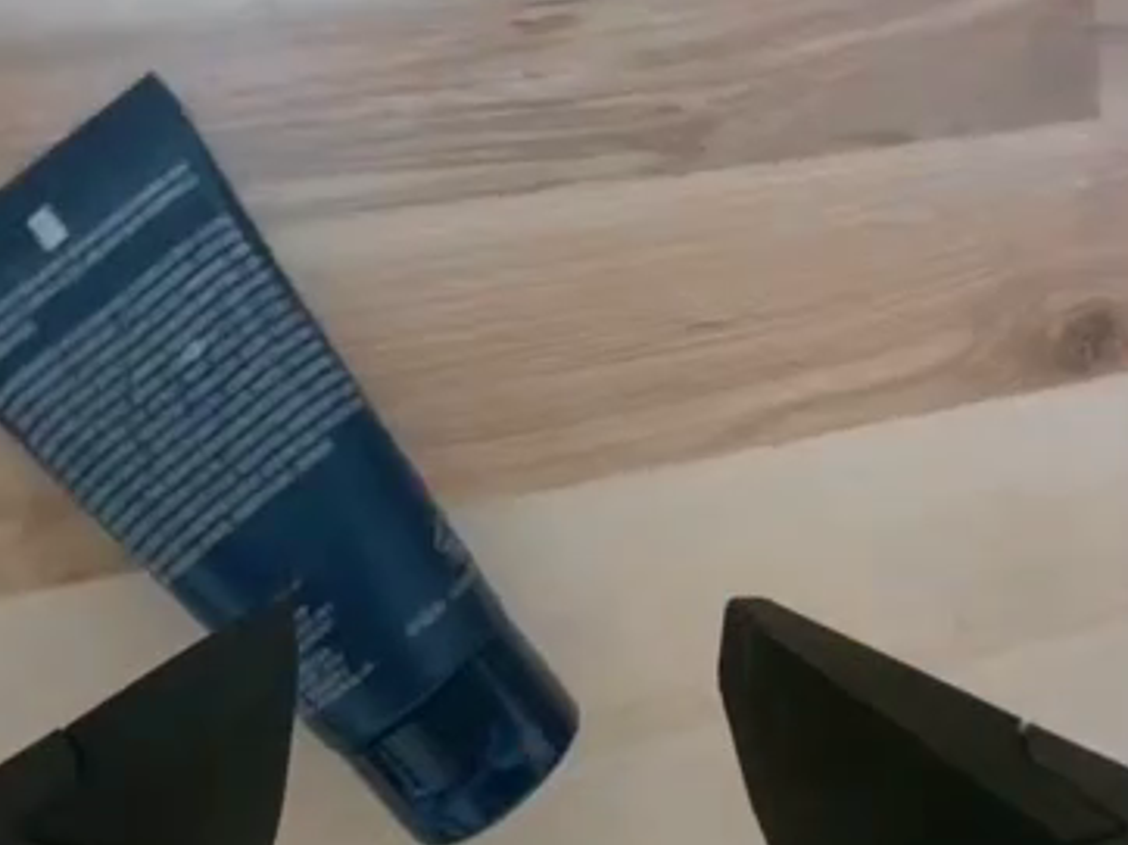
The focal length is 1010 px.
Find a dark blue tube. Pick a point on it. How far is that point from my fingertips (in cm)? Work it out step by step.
Where the fingertips would meet: at (524, 640), depth: about 11.0 cm
Dark blue tube: at (191, 360), depth: about 12.0 cm
Ahead = object depth - fingertip depth = 12.0 - 11.0 = 1.0 cm
Right of the fingertips: about -3.8 cm
Down from the fingertips: about -3.1 cm
Distance = sqrt(ahead^2 + right^2 + down^2) = sqrt(1.0^2 + (-3.8)^2 + (-3.1)^2) = 5.0 cm
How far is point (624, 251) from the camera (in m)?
0.153
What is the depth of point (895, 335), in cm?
16.5
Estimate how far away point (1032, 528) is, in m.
0.177
